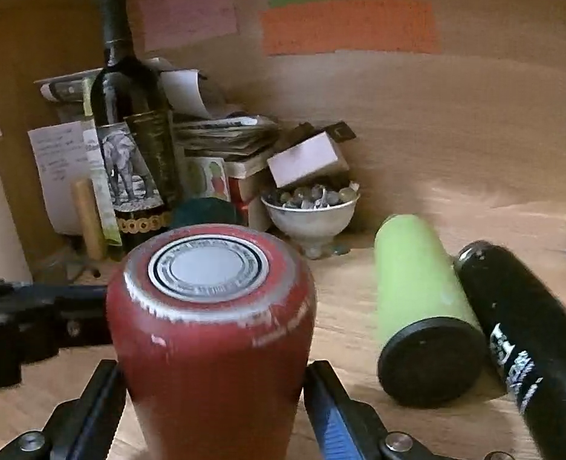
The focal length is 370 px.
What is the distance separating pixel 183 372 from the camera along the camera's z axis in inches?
3.17

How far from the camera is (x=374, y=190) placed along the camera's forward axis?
0.453 meters

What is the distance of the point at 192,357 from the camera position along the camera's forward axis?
0.079 metres

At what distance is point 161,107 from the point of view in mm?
331

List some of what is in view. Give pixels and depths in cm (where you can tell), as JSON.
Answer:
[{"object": "red cup", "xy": [213, 359], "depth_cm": 7.9}, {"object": "black bottle", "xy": [545, 365]}, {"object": "green cup", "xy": [418, 298], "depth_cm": 20.2}]

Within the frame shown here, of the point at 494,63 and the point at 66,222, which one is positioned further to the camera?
the point at 66,222

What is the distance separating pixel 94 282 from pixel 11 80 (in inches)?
11.24

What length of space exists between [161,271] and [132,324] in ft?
0.055

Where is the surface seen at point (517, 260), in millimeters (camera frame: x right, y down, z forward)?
(178, 16, 240)

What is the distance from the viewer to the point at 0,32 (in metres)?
0.318

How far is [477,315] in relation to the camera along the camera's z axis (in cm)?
22.7

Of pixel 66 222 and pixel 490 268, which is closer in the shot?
pixel 490 268

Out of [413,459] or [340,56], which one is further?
[340,56]

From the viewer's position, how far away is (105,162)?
12.81 inches

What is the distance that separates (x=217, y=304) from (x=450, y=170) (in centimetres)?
39.9

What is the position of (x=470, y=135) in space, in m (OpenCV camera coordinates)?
(0.220, -0.112, 0.384)

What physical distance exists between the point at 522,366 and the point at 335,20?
15.26 inches

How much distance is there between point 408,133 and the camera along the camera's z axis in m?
0.412
